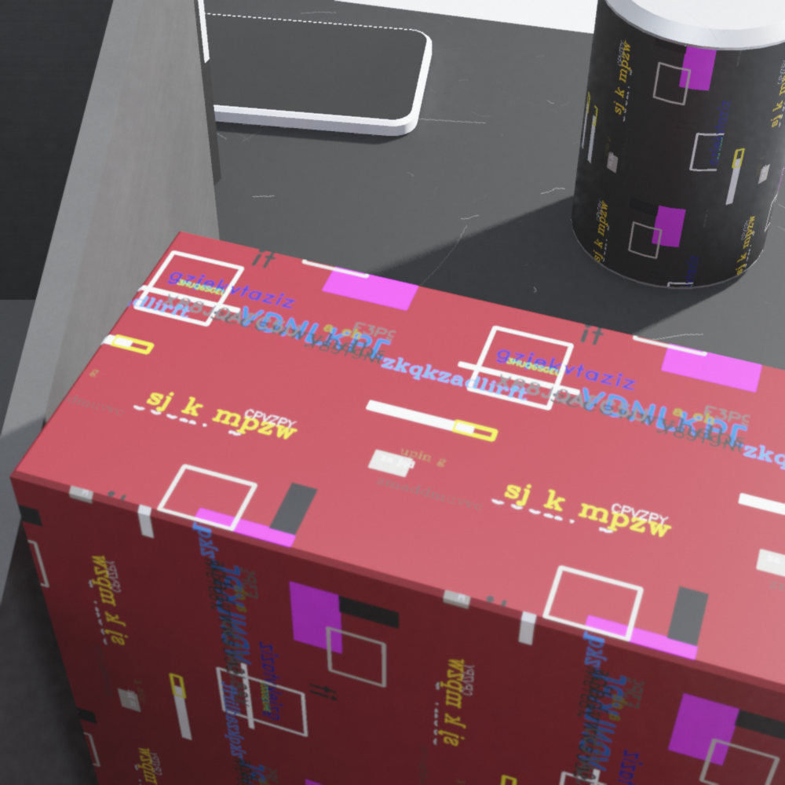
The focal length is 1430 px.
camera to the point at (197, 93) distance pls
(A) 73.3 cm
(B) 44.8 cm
B
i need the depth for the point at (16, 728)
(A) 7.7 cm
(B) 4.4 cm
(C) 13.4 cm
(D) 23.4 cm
D
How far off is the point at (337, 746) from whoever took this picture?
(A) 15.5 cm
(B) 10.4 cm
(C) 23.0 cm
C
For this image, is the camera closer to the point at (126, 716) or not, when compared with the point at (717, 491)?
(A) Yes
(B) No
B
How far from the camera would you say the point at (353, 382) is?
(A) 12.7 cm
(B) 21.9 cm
B
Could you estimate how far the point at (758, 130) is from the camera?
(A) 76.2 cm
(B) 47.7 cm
B
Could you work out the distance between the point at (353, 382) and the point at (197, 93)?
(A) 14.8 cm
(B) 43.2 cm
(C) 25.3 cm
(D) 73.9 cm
C
